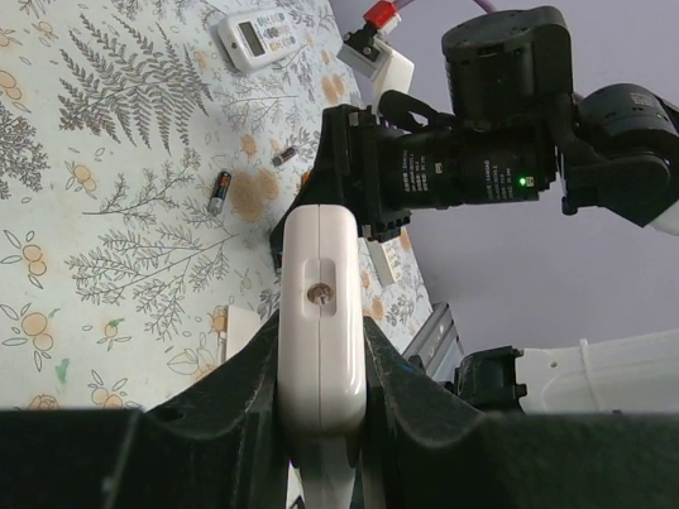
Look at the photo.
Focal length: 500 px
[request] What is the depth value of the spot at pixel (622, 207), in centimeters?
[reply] 30.8 centimetres.
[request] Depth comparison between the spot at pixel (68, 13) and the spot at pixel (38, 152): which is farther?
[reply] The spot at pixel (68, 13).
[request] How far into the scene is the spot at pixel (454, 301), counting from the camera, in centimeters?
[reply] 81.3 centimetres.
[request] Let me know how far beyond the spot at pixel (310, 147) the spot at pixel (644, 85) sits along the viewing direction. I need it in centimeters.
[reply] 9.4 centimetres.
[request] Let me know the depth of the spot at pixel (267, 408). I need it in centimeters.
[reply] 7.9 centimetres.
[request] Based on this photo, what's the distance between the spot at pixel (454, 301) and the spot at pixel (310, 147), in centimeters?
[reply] 39.4 centimetres.
